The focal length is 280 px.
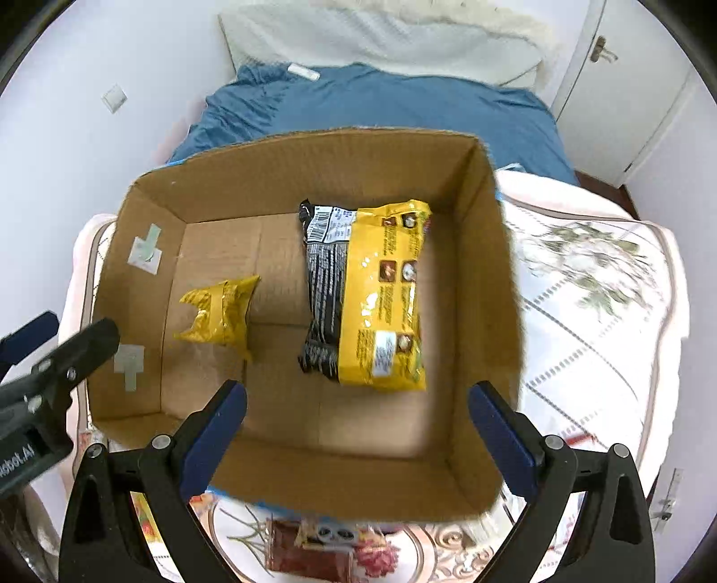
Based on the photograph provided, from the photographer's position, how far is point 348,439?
224mm

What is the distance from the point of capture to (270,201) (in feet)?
0.830

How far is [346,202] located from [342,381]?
0.528ft

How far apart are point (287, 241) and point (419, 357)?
170mm

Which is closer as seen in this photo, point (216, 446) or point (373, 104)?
point (216, 446)

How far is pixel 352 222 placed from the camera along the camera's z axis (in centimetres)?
22.6

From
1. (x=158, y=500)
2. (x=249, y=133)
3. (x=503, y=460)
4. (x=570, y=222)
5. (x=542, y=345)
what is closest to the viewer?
(x=158, y=500)

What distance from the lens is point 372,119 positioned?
0.782m

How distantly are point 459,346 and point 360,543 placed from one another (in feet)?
0.634

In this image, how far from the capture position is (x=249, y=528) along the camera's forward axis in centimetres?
19.9

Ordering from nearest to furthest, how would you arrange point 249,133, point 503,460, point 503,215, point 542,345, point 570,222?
point 503,460
point 503,215
point 542,345
point 570,222
point 249,133

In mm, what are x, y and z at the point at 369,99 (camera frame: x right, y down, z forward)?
(42, -748, 816)

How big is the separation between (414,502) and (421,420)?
0.089 metres

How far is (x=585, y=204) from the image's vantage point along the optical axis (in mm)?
250

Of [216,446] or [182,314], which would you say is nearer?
[216,446]

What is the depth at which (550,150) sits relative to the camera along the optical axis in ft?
2.269

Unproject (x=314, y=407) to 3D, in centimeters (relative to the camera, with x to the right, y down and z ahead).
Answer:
(-3.8, 9.2, 23.5)

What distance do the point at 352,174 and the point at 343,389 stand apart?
18.3cm

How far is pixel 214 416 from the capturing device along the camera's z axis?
3.00 inches

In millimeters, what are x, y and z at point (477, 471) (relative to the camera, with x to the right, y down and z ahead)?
(78, 108, 145)

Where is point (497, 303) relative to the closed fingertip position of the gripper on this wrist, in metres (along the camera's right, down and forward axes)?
(0.085, -0.037, 0.027)

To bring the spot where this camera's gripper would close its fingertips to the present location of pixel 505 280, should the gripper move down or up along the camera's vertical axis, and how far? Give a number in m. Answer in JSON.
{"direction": "up", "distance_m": 0.051}

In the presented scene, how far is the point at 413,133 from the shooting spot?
16.5 centimetres

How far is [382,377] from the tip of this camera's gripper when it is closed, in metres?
0.083

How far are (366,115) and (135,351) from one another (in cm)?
93.7

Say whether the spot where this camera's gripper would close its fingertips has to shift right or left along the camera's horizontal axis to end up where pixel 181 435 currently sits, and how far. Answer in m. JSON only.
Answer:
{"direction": "left", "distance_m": 0.054}

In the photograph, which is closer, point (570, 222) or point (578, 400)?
point (578, 400)
